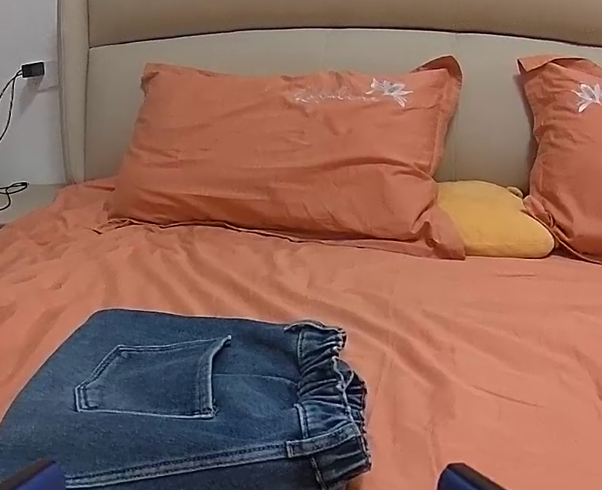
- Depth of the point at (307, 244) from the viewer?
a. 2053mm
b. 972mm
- b.
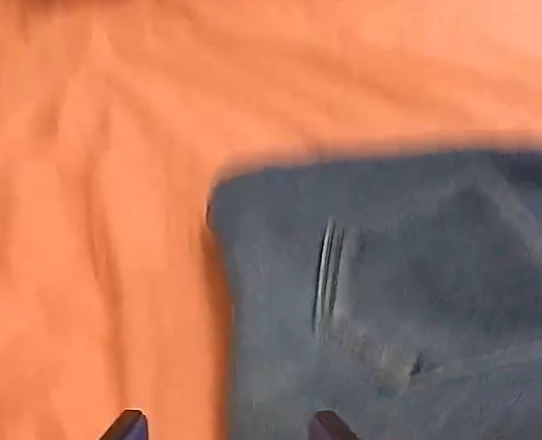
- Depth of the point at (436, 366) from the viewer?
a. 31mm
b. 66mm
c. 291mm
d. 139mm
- c.
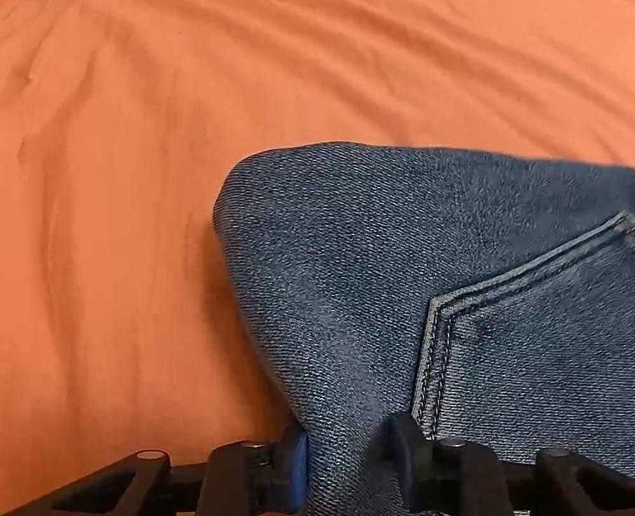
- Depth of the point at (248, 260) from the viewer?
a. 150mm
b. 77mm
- a.
